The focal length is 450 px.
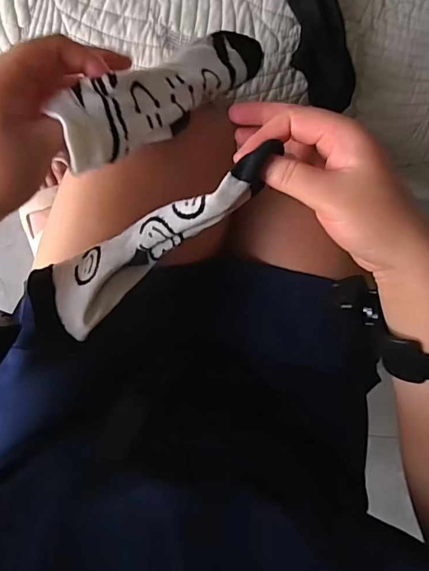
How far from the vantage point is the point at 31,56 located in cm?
26.2

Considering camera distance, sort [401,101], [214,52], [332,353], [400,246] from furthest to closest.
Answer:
1. [401,101]
2. [332,353]
3. [214,52]
4. [400,246]

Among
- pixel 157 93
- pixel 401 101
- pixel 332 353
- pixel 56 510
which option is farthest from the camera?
pixel 401 101

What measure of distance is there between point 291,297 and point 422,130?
234 millimetres

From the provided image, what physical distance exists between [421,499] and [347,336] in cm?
12.9

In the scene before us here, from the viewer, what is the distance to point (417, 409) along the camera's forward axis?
1.070 feet

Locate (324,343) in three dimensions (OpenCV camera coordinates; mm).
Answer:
(96, 50, 404)

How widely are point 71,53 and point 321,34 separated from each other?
0.244 meters

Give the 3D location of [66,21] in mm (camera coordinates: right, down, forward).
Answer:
(-135, -242, 394)

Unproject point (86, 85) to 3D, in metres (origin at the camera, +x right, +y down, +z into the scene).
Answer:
(-0.083, -0.131, 0.284)

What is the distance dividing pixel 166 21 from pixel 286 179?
22.5 centimetres

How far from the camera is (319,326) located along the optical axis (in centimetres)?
40.7

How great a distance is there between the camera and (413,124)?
0.469 metres

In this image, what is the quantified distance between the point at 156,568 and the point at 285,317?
0.244m

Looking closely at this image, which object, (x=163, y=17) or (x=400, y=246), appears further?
(x=163, y=17)

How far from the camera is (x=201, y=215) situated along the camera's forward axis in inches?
11.97

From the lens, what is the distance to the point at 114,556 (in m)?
0.219

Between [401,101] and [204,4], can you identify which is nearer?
[204,4]

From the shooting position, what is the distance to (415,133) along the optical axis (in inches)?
18.76

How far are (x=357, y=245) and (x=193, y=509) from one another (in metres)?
0.182

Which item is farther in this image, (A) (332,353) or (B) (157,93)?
(A) (332,353)

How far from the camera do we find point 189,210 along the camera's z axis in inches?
12.18

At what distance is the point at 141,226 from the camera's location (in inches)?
12.80
